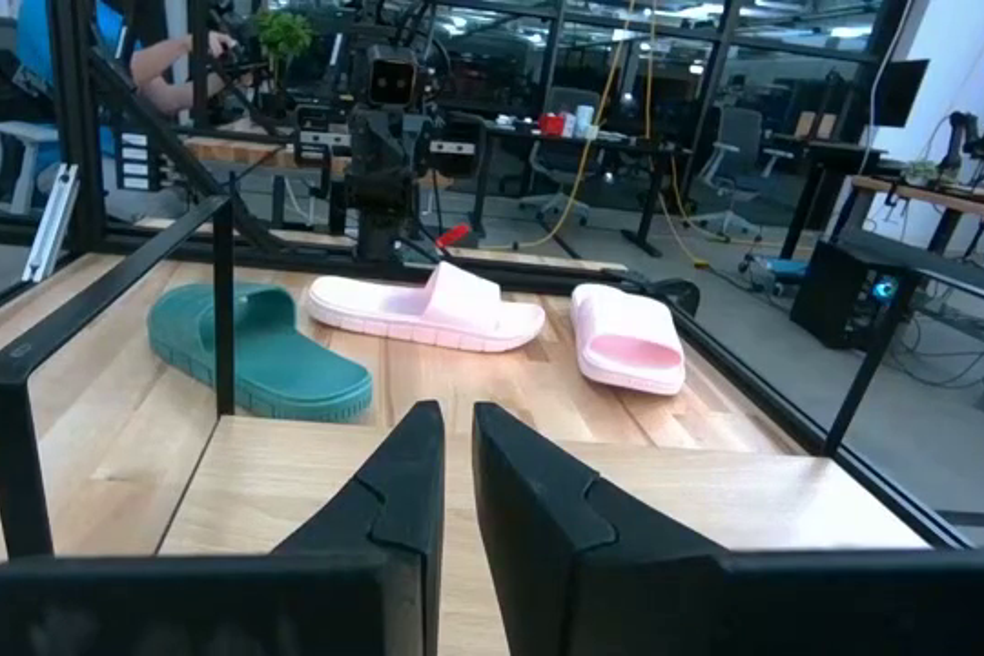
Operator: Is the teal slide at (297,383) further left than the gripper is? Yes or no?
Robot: Yes.
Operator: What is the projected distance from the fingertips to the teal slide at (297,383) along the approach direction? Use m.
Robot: Around 0.308 meters to go.
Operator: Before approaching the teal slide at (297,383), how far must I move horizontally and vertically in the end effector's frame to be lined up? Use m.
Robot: The gripper should go 0.098 meters to the left and 0.144 meters down.
